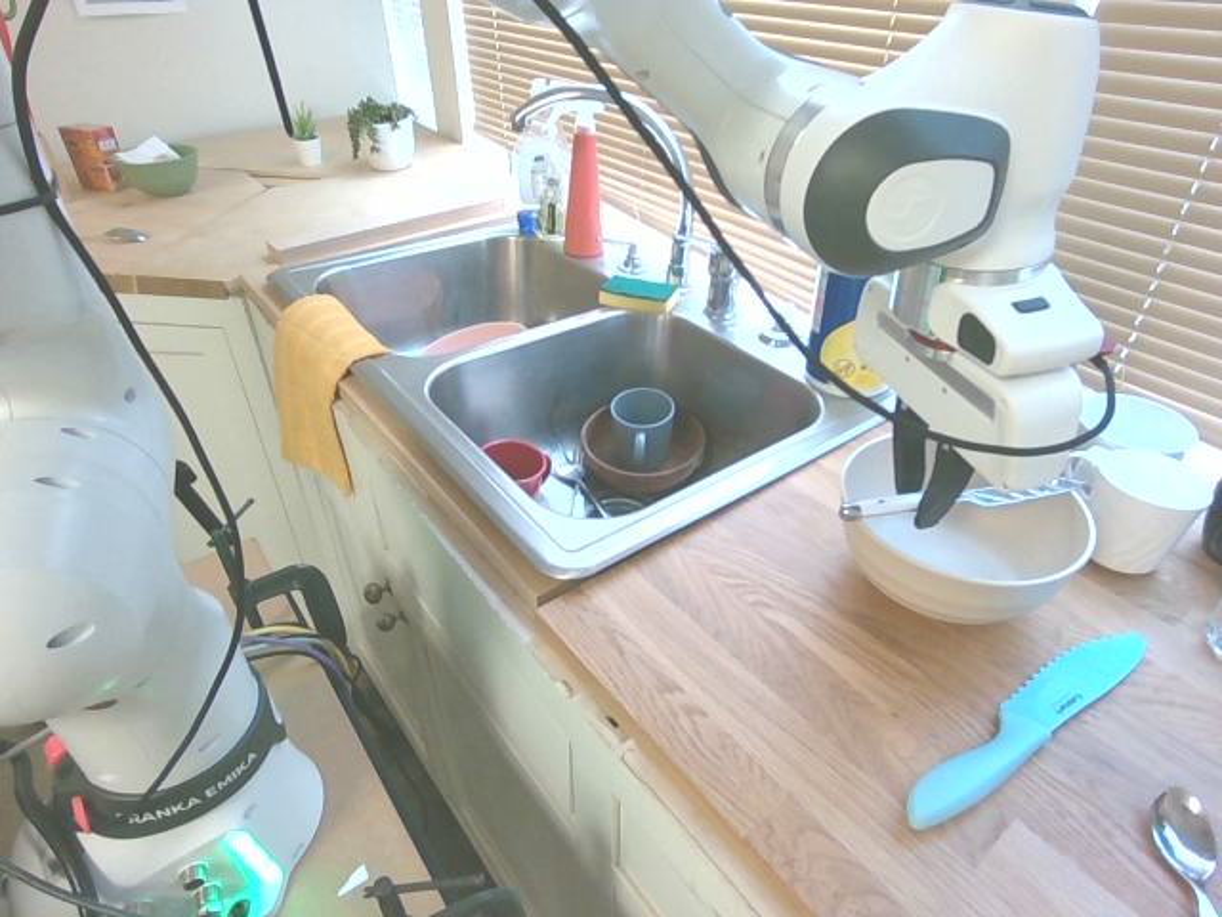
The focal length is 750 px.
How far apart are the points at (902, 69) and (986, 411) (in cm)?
20.3
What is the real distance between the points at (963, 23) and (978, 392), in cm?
20.5
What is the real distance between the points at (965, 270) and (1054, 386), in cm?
8.2
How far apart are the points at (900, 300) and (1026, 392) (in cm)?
10.0
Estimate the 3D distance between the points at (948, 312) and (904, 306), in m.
0.036
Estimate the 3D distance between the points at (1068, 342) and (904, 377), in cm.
13.7
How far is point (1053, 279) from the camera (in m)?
0.436
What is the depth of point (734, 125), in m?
0.449
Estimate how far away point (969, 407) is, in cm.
47.4
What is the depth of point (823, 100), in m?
0.387
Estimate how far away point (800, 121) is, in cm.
39.1
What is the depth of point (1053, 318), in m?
0.417
